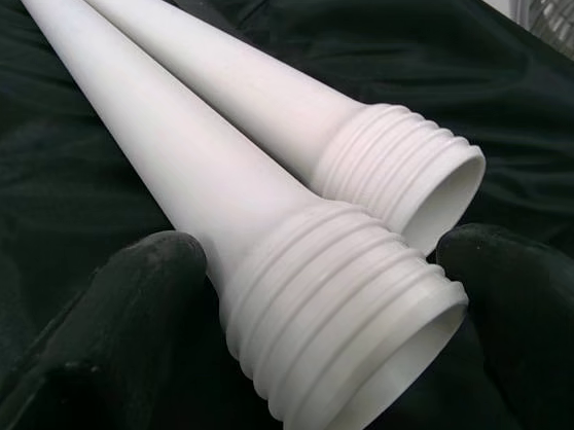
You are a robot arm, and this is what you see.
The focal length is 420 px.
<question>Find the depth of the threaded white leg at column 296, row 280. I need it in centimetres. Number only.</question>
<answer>7.5</answer>
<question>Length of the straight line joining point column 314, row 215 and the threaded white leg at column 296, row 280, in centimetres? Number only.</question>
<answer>1.4</answer>
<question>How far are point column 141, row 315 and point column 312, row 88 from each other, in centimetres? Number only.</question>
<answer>8.2</answer>
